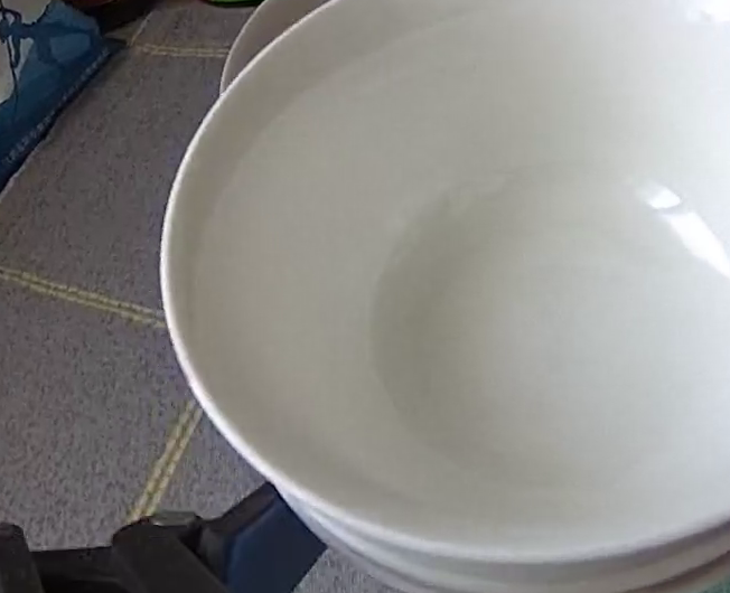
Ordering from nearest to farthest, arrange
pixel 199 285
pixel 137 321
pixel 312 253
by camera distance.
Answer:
pixel 199 285 < pixel 312 253 < pixel 137 321

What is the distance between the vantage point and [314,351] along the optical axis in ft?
0.425

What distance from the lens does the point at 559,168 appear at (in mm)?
151

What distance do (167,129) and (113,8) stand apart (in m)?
0.114

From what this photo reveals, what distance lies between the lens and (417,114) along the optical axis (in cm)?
14.8

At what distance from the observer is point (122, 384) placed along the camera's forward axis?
28.9cm

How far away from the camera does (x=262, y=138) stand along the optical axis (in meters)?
0.135

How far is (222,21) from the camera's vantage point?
16.35 inches

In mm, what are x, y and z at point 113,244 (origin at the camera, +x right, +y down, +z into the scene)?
(-104, -20, 333)

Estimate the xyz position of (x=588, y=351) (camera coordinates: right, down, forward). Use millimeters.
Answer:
(37, 9, 136)

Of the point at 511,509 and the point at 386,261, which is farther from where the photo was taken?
the point at 386,261

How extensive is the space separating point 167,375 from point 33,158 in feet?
0.539

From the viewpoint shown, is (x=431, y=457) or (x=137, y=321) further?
(x=137, y=321)

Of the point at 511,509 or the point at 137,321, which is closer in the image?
the point at 511,509

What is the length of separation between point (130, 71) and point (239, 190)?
1.025ft

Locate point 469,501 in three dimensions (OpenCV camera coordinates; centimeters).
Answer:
(1.5, 3.0, 11.9)

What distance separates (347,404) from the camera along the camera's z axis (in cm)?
12.7

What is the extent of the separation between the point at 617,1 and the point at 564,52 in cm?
1.3

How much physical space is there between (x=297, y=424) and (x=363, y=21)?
0.071 metres

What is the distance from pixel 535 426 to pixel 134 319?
209mm

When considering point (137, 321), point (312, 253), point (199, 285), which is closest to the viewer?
point (199, 285)

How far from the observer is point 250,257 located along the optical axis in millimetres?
127

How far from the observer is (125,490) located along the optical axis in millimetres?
262
